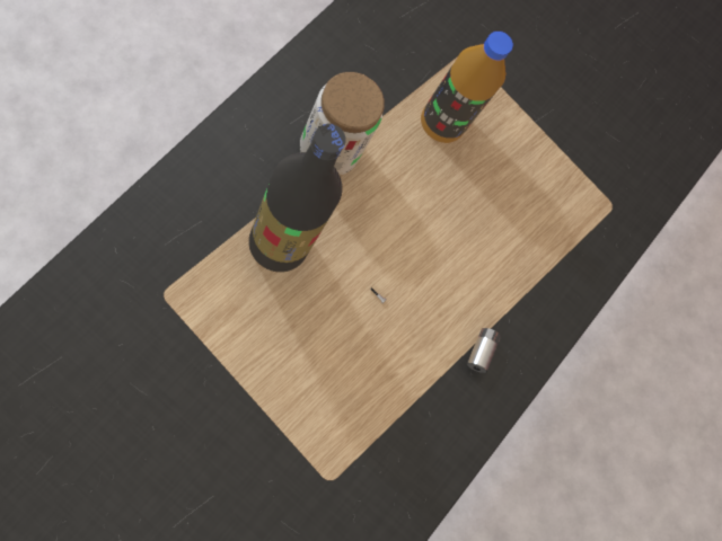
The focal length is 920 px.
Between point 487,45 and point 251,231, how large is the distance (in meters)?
0.353

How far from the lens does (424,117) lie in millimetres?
1217

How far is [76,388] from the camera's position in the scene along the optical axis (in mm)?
1021

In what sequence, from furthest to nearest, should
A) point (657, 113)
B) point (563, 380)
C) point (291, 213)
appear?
point (563, 380) > point (657, 113) > point (291, 213)

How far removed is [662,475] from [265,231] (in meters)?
1.525

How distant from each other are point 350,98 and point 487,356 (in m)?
0.354

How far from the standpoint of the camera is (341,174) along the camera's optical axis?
3.839 feet

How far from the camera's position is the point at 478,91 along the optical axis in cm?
110.0

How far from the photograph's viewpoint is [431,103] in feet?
3.904

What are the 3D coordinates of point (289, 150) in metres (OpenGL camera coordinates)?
(-0.092, 0.154, -1.173)

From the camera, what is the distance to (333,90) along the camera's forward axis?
3.466 ft

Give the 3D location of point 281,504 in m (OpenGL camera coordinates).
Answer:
(-0.090, -0.266, -1.038)

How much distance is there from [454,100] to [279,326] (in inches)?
13.82

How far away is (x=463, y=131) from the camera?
1208mm

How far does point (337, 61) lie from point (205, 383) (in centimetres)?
47.1

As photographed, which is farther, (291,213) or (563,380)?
(563,380)

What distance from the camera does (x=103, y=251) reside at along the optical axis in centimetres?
107.5

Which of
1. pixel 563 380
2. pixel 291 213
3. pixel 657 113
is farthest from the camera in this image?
pixel 563 380

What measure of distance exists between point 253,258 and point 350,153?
174 mm

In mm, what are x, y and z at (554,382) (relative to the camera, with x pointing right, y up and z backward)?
(460, -267, -2201)

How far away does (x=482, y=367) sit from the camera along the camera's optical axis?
1.123 metres
